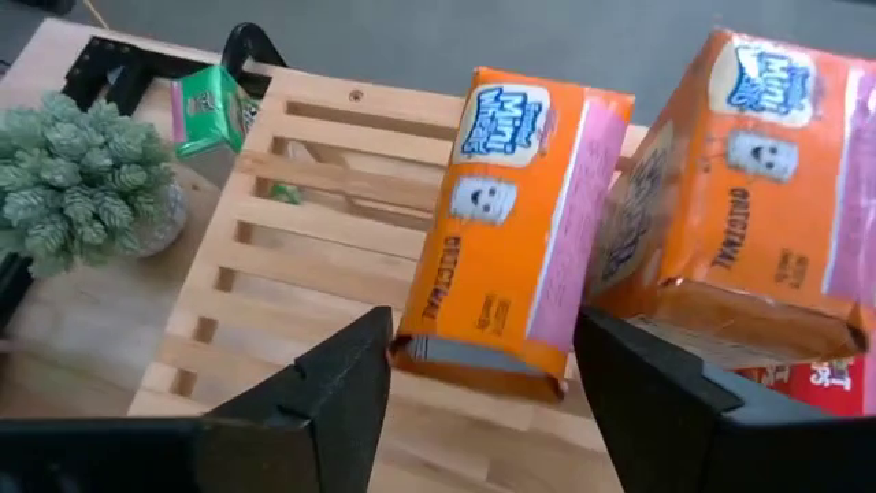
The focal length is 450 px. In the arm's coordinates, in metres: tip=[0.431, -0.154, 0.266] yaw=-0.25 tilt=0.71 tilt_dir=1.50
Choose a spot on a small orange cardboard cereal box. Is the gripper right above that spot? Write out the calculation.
Small orange cardboard cereal box: pixel (513, 228)
Where the gripper would land: (489, 322)
Error right in the picture ≈ 0.006 m
Error up in the picture ≈ 0.016 m
Picture right, in the arm's axes = (cos(yaw), sin(yaw)) = (cos(-0.25), sin(-0.25)) = (0.969, -0.247)
Picture up, in the arm's axes = (-sin(yaw), cos(yaw)) = (0.247, 0.969)
Move = error right * picture right + error up * picture up = 0.006 * (0.969, -0.247) + 0.016 * (0.247, 0.969) = (0.010, 0.014) m
New position = tip + move = (0.431, -0.154) + (0.010, 0.014) = (0.441, -0.140) m
Length of the move = sqrt(0.010^2 + 0.014^2) = 0.017 m
Lined up (within 0.02 m)? 0.017 < 0.02, so yes
